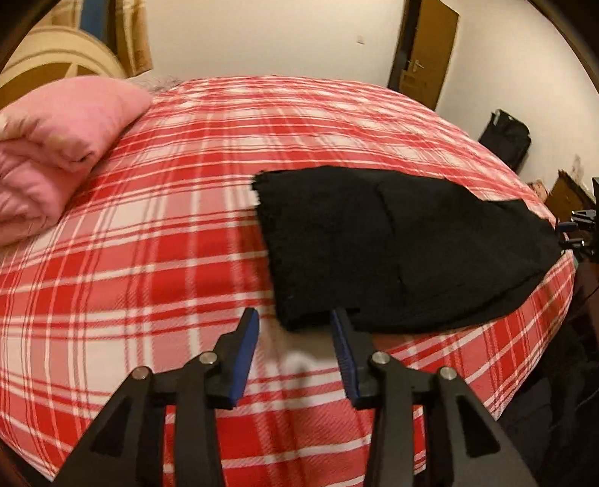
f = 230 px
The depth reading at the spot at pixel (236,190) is 9.9 inches.
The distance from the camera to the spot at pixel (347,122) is 19.7 inches.
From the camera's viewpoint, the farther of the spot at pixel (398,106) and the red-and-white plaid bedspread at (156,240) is the spot at pixel (398,106).
